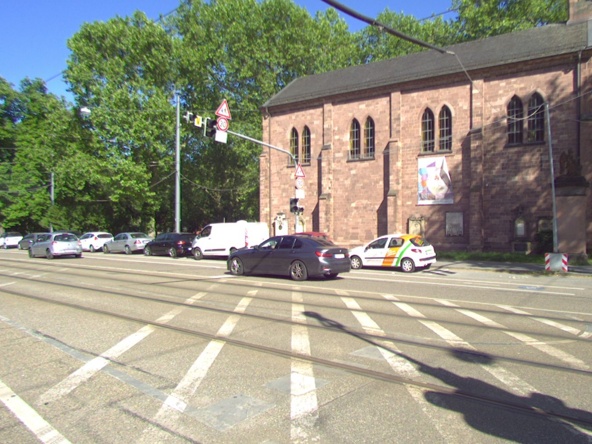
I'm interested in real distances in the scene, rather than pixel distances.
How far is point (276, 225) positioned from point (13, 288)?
1806 centimetres

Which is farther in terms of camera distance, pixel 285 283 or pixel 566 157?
pixel 566 157

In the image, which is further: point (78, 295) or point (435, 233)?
point (435, 233)

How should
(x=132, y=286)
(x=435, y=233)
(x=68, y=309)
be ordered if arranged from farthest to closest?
(x=435, y=233) > (x=132, y=286) > (x=68, y=309)

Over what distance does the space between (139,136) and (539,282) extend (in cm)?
3458

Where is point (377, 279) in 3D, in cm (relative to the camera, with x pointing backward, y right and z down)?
(-1555, 285, 194)

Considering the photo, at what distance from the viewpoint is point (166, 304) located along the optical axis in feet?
33.3

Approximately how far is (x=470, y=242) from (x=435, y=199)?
2.91m

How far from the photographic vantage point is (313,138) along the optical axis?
28.9m

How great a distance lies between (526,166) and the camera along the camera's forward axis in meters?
21.5

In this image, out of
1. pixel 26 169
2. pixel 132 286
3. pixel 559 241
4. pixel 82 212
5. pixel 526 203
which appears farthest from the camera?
pixel 26 169

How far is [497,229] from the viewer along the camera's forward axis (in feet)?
72.9

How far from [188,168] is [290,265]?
38180 millimetres

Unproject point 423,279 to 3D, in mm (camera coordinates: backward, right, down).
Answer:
(-15660, 4491, 1965)

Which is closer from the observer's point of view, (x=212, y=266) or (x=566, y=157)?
(x=566, y=157)

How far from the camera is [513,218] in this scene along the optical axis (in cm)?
2179

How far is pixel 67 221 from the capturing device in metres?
50.8

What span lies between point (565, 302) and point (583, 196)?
10357 mm

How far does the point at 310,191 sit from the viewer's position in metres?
28.9

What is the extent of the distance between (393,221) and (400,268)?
770 cm

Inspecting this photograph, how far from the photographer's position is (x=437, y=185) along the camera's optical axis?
2401 cm

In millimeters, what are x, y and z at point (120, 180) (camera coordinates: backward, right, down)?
(-40431, -14977, -3437)

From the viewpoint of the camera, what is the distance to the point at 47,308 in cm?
965
